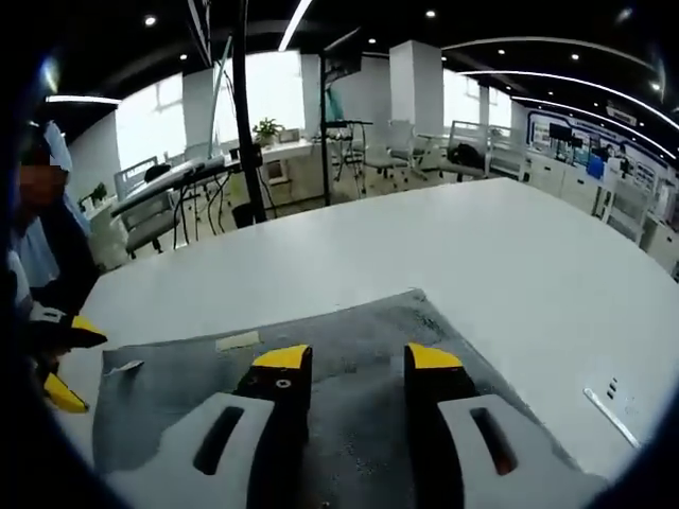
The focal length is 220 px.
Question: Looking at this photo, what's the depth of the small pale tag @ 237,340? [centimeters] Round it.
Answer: About 16 cm.

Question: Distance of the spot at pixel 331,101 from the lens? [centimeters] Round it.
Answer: That's 130 cm.

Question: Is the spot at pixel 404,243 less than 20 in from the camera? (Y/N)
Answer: Y

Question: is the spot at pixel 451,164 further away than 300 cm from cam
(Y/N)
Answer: N

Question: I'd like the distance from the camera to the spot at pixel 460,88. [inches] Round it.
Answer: Depth: 156 in.

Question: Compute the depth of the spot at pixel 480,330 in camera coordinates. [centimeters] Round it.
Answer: 16 cm, roughly.

